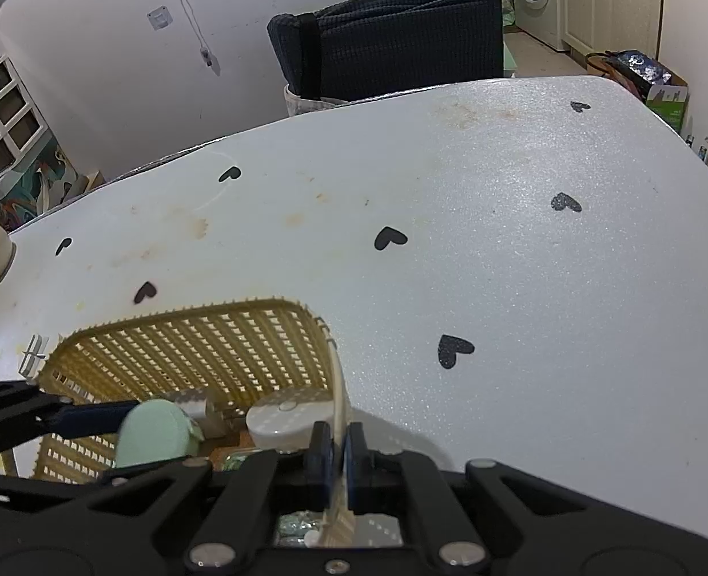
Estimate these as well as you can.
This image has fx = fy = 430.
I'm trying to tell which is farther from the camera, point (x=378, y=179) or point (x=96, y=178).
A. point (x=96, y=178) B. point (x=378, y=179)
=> A.
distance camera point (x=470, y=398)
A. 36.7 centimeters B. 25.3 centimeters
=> B.
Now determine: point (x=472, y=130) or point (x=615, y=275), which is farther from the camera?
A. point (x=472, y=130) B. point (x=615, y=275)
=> A.
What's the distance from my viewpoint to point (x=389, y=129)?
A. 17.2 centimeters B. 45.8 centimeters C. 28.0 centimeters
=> B.
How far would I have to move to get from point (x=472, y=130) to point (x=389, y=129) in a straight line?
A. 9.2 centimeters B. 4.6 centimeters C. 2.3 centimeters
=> A.
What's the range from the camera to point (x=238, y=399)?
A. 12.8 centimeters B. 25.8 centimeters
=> B.
